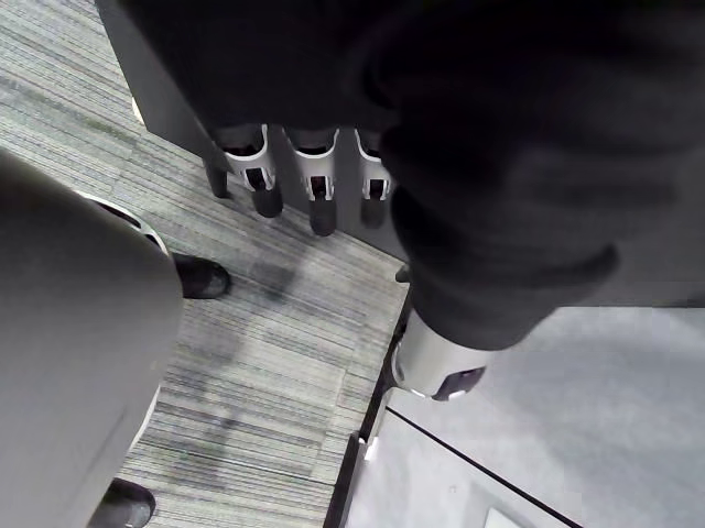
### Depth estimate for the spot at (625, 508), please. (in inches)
10.8 in

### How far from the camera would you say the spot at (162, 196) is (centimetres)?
53.2 cm

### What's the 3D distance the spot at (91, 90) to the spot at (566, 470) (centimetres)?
78.7 cm

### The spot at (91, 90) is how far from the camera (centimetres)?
49.5 cm

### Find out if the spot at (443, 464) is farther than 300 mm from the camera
yes

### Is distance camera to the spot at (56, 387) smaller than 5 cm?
no

